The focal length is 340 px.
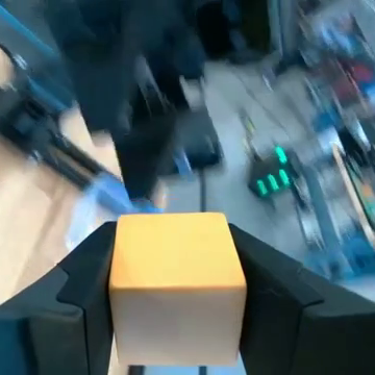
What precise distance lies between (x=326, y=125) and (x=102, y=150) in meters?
3.655

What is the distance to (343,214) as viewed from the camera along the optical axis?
313.1 centimetres

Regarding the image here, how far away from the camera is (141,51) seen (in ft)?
0.484

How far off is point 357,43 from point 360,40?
0.047 meters

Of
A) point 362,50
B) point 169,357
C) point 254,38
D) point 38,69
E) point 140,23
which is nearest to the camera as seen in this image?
point 169,357

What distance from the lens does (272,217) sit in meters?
3.644

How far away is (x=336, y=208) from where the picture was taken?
10.452 ft

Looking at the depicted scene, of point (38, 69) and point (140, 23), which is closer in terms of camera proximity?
point (140, 23)

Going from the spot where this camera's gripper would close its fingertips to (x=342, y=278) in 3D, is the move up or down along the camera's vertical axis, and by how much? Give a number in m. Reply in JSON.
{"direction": "down", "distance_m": 0.741}

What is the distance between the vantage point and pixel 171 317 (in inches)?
3.06

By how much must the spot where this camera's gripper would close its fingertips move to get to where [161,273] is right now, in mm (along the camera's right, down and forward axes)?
(3, 1, -33)

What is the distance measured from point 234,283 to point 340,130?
4.093 metres

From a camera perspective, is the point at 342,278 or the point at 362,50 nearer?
the point at 342,278

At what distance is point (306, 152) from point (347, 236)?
1.170 meters

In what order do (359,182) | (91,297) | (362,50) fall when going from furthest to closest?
1. (362,50)
2. (359,182)
3. (91,297)

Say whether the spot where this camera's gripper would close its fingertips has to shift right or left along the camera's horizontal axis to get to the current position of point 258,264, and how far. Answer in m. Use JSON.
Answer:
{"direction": "right", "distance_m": 0.025}

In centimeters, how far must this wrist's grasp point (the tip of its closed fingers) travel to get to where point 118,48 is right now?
9.3

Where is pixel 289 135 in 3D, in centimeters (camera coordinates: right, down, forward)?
(112.0, -59.7, 406.2)

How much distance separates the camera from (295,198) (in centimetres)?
354.9

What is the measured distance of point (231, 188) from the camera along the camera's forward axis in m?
3.246

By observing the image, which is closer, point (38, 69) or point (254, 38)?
point (254, 38)

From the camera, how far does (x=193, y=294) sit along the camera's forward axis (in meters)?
0.075

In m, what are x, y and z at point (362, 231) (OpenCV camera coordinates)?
(1.348, 0.350, 2.916)

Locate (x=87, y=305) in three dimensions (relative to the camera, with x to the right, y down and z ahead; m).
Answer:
(-0.018, 0.022, 0.059)

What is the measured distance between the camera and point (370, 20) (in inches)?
157.92

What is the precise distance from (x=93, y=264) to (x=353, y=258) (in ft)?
10.479
